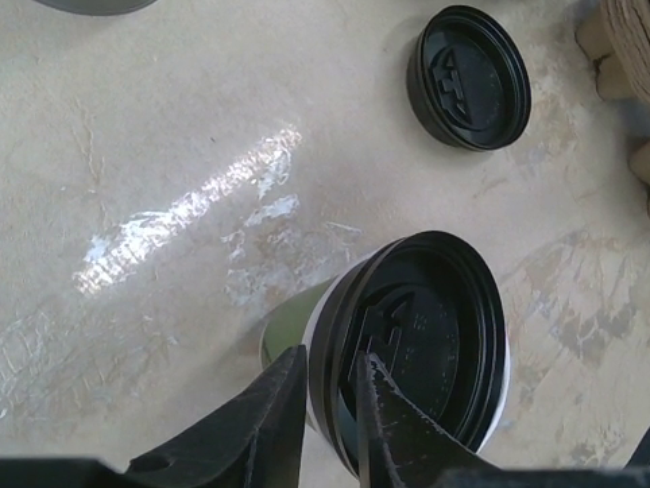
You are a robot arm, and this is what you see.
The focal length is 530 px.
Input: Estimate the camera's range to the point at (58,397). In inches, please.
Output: I'd estimate 9.5 in.
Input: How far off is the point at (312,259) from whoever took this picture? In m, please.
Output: Roughly 0.298 m.
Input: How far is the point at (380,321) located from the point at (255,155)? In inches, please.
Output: ~5.9 in
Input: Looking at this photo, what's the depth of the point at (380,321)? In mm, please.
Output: It's about 177 mm away.
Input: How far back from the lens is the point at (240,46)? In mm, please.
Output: Somewhere near 299 mm.
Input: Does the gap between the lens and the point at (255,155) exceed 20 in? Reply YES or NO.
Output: NO.
